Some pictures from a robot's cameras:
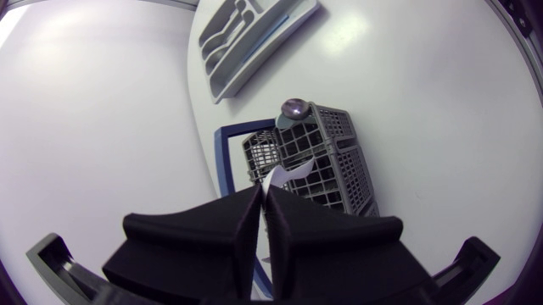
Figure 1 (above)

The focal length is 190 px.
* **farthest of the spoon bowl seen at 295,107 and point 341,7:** Point 341,7
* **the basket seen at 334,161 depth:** 20.1 cm
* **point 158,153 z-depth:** 57.8 cm
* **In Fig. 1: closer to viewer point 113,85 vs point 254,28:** Point 254,28
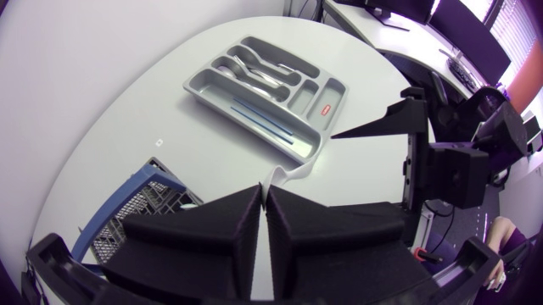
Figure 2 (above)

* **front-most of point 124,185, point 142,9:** Point 124,185
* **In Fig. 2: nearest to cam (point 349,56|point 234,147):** Point 234,147
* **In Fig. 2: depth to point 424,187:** 12.8 cm
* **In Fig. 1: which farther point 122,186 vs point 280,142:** Point 122,186
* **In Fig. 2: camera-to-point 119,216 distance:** 22.3 cm
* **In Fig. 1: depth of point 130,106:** 57.0 cm
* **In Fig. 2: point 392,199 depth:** 38.1 cm
